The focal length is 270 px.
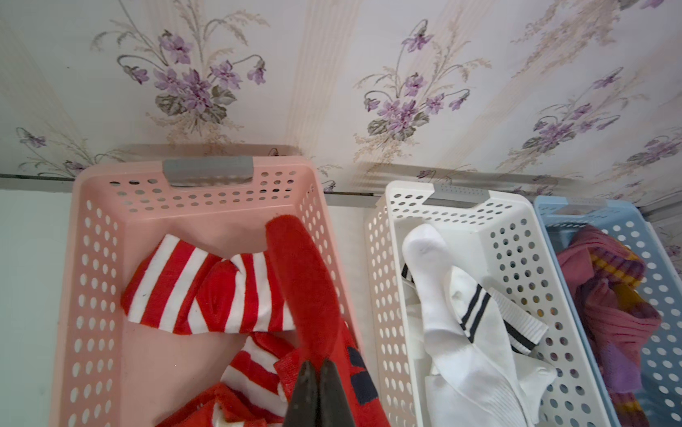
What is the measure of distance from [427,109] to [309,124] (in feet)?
0.42

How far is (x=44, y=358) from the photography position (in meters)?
0.22

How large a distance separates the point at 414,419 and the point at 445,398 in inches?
3.27

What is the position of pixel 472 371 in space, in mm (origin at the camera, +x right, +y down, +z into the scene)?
(134, 153, 292)

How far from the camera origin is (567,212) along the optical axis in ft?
1.39

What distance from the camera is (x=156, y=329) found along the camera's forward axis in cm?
25.6

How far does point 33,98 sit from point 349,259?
33.7 centimetres

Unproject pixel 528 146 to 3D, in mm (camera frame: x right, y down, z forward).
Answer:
(257, -87, 405)

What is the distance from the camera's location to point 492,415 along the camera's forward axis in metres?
0.27

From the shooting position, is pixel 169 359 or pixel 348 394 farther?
pixel 169 359

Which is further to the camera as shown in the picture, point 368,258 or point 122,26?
point 368,258

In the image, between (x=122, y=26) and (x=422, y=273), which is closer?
(x=122, y=26)

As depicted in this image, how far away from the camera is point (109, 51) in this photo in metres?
0.20

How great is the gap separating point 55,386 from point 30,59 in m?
0.22

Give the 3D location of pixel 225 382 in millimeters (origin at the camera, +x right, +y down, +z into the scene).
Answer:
(-101, 138, 229)

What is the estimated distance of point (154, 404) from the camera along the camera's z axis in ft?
0.77

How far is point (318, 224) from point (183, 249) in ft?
0.47

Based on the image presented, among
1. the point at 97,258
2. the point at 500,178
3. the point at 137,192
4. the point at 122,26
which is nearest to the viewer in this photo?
the point at 122,26

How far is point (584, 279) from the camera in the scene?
0.42m

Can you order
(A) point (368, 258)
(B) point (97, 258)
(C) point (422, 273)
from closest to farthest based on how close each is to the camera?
(B) point (97, 258)
(C) point (422, 273)
(A) point (368, 258)

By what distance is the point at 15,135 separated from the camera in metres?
0.24

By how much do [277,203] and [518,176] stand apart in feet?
1.31

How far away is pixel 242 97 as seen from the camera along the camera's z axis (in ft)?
0.83
